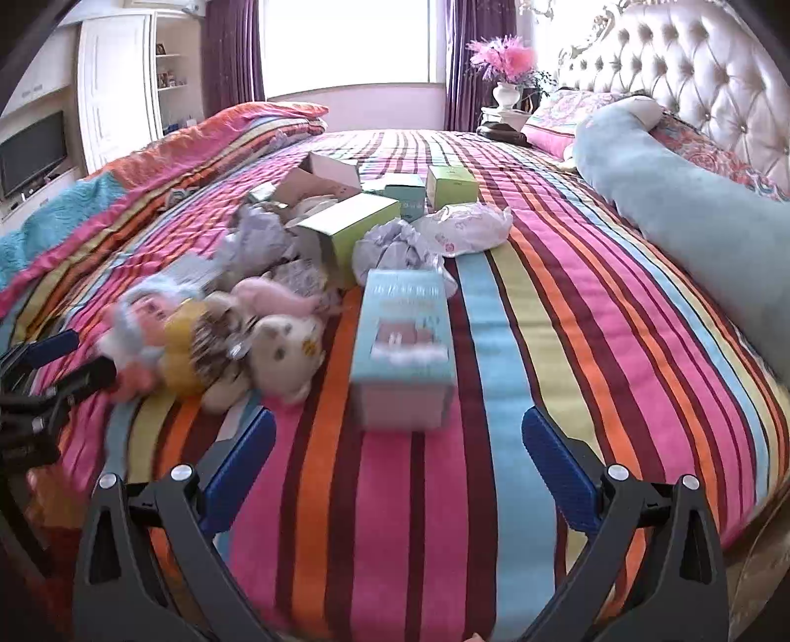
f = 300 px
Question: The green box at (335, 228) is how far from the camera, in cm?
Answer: roughly 21.8cm

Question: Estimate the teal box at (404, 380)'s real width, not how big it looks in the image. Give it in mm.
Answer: roughly 45mm

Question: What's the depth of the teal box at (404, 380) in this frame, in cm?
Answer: roughly 12.6cm

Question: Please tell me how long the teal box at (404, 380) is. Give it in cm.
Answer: roughly 9.2cm

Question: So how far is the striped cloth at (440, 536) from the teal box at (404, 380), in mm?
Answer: roughly 77mm

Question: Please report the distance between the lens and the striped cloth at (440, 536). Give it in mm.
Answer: roughly 115mm

